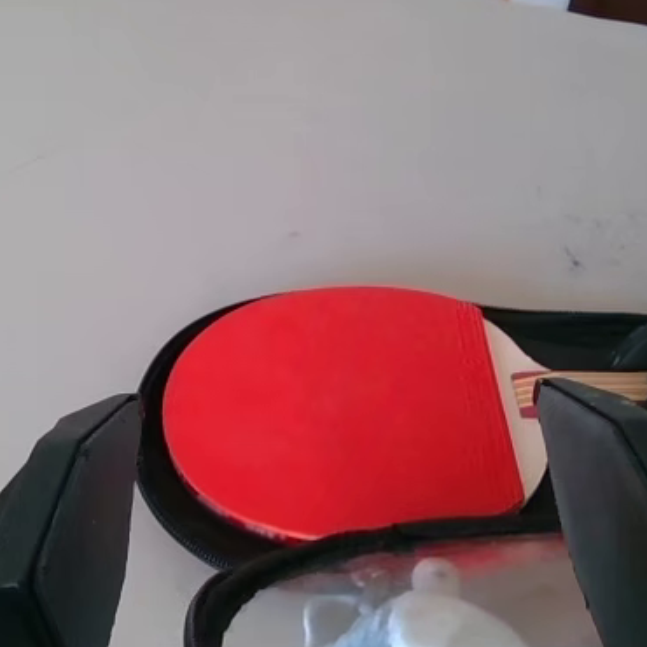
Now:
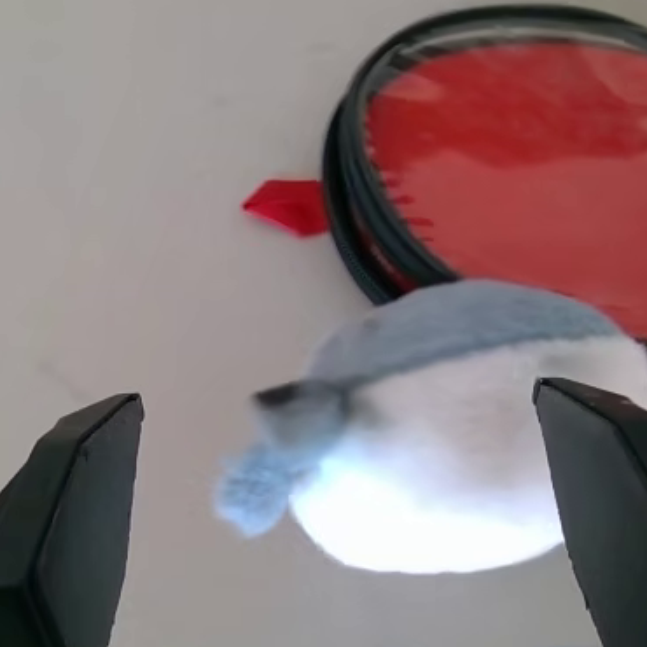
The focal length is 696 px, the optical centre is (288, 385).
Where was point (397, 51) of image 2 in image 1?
hidden
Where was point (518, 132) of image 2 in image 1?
hidden
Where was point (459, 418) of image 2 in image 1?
out of view
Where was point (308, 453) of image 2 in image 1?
out of view
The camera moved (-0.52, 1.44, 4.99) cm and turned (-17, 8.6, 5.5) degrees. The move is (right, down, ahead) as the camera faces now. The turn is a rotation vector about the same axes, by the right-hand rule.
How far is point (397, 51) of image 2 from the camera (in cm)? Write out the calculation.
Same point in image 1: hidden, so can't triangulate
Estimated depth ≈ 26.8 cm
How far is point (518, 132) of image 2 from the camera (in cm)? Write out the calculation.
Same point in image 1: hidden, so can't triangulate
Estimated depth ≈ 25.6 cm
